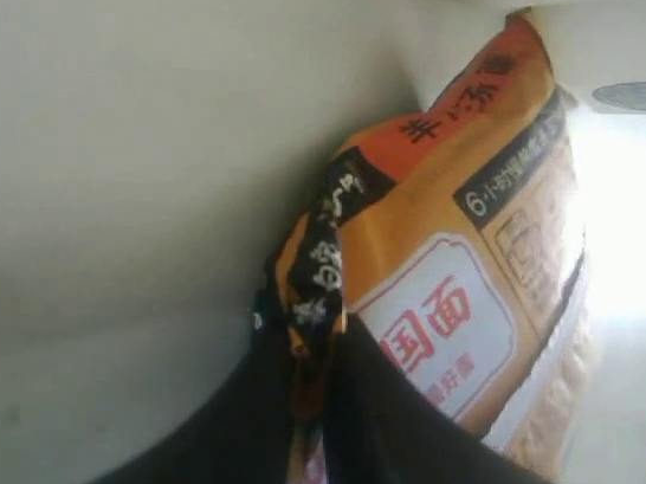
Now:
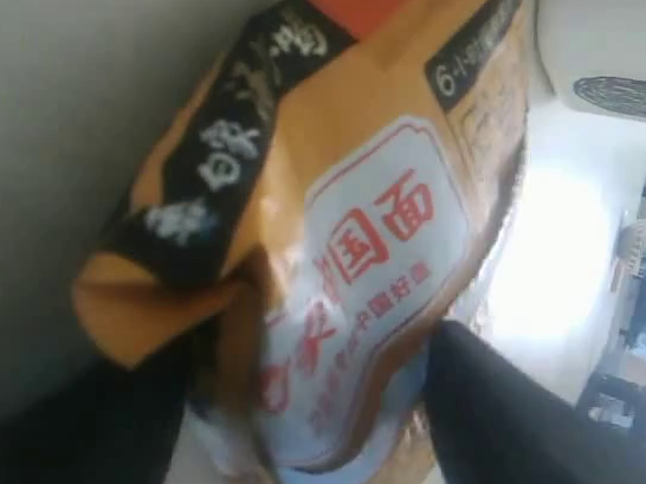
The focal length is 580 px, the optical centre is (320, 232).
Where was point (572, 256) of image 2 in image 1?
[641, 253]
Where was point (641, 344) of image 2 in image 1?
out of view
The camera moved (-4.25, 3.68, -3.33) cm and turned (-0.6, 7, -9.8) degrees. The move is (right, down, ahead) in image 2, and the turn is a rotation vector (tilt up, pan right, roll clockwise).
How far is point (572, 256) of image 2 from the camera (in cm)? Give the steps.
Same point in image 1: (641, 253)
Lens distortion: small
Corrected for the turn = (641, 253) rotated by (0.6, -7, 9.8) degrees = (547, 291)
Shift in y = 291 − 256 = 35 px
Pixels from centre = 291 − 232 = 59 px
Depth = (focal length × move down − pixels from centre × move ahead) / shift = (580 × 3.68 − 59 × (-3.33)) / 35 = (2134.4 − (-196.47)) / 35 = 2330.87 / 35 = 66.6 cm
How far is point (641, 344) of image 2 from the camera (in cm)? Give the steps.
Same point in image 1: out of view, so can't triangulate
Depth ≈ 551.9 cm
